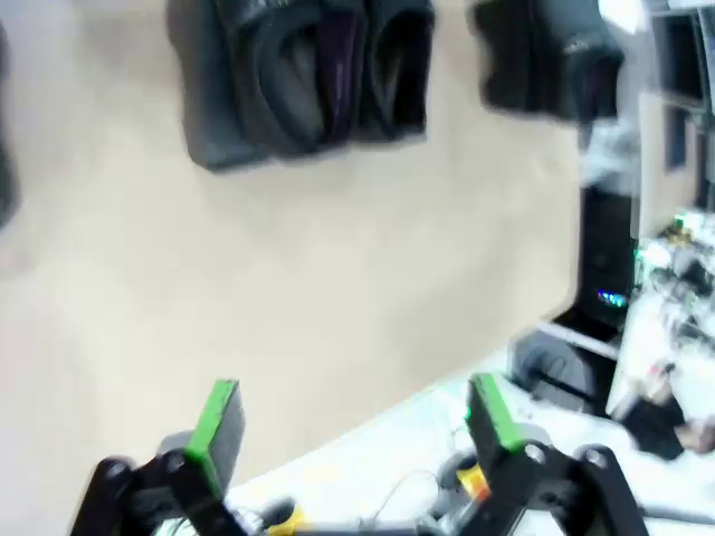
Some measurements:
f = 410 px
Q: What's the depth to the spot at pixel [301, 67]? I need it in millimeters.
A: About 247 millimeters.
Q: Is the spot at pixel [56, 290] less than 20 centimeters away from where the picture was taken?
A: no
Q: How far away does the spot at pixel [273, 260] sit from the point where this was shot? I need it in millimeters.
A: About 422 millimeters.
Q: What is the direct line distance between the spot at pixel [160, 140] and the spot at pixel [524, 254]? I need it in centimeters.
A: 59.9 centimeters
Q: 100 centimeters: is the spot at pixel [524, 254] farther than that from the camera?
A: no
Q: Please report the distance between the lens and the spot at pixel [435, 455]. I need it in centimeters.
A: About 88.9 centimeters.
